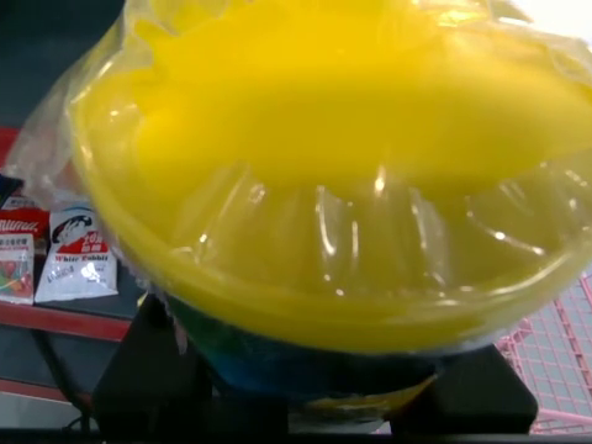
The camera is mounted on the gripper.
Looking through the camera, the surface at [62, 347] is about 0.962 m away.
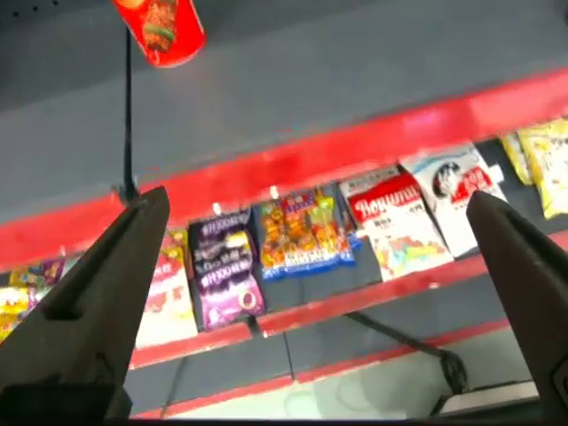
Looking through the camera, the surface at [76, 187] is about 0.318 m away.
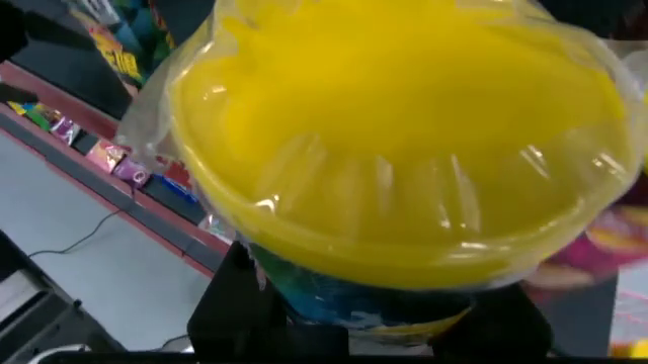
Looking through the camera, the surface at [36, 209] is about 1.329 m away.
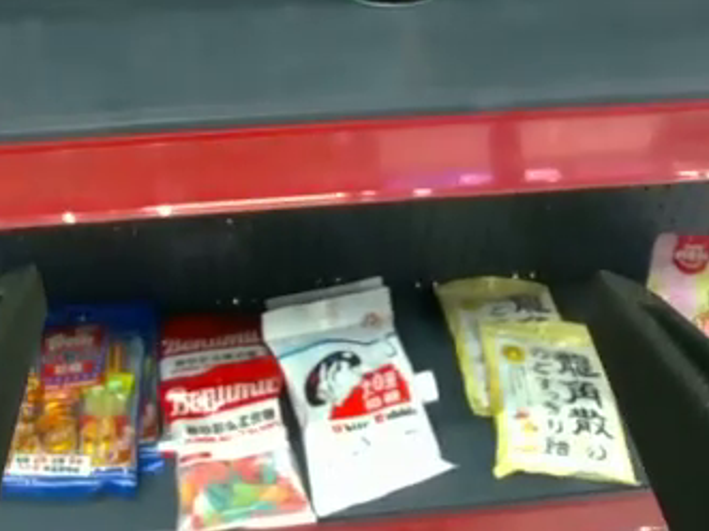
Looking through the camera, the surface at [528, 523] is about 0.671 m away.
